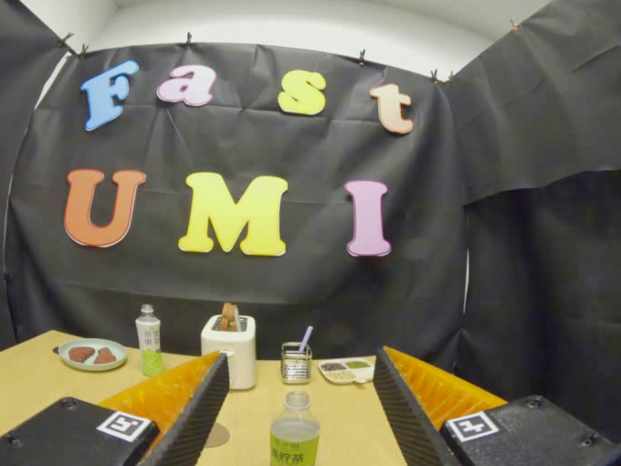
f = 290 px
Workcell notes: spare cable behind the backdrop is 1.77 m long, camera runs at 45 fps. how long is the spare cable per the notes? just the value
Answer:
1.77 m
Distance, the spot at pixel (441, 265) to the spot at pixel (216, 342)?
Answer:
Best guess: 816 millimeters.
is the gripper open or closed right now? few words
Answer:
Open, fingers apart
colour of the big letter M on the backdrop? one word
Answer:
Yellow
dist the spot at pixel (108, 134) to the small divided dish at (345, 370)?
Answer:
1180 millimeters
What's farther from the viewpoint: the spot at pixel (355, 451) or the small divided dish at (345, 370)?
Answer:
The small divided dish at (345, 370), I'd say.
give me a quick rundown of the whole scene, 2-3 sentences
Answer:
A light wooden table stands in front of a dark cloth backdrop with large letters spelling "Fast UMI". On the table are a plate with two reddish-brown pieces, two bottles, a white toaster-like appliance, a wire holder and a divided dish with small bits in it. The two gripper fingers come in from the bottom corners, each with a square marker near its base.
